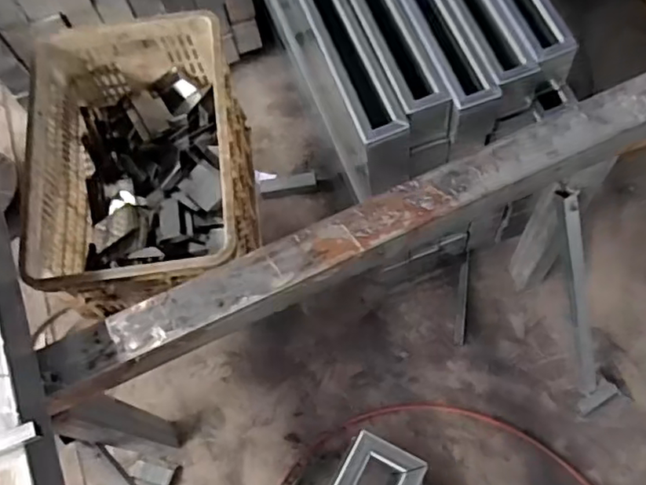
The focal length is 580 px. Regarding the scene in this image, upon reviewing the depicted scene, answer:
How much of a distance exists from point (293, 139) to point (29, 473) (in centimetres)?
124.6

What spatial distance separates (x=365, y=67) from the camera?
41.17 inches

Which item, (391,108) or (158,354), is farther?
(391,108)

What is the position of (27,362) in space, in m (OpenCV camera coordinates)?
(-0.418, 0.176, 0.838)

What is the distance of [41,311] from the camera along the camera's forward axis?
1.61m

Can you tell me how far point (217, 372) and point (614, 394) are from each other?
1.01 m

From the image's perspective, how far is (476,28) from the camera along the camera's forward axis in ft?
3.49

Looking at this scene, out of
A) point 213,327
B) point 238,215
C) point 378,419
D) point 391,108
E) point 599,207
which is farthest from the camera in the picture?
point 599,207

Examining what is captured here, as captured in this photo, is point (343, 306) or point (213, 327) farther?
point (343, 306)

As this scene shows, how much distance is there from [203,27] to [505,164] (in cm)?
60.7

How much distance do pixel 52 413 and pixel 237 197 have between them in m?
0.49

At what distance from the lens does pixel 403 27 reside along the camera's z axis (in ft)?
3.55

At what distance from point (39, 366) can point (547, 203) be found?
990 millimetres

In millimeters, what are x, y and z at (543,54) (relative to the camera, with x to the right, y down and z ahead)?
(373, -305, 1025)

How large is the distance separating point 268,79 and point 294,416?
39.25 inches

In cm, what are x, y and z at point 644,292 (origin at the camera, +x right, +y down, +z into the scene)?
(84.1, 13.5, 147.3)

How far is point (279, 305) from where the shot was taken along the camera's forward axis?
92.9cm

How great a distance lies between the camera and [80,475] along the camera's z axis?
4.620 feet

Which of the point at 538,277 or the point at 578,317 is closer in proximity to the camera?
the point at 578,317

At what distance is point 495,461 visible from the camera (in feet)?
4.33

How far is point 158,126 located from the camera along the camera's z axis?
1246 mm

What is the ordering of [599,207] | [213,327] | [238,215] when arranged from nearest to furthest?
[213,327] → [238,215] → [599,207]

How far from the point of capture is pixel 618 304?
1494 millimetres
